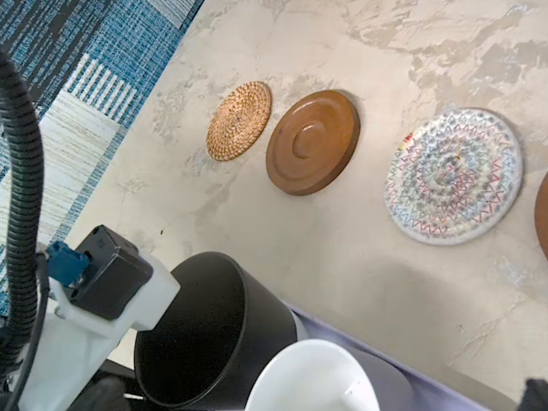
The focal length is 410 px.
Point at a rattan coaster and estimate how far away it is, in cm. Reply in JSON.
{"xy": [239, 120], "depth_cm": 50.7}
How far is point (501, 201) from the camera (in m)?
0.278
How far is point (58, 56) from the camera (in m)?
0.673
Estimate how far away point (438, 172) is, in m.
0.316
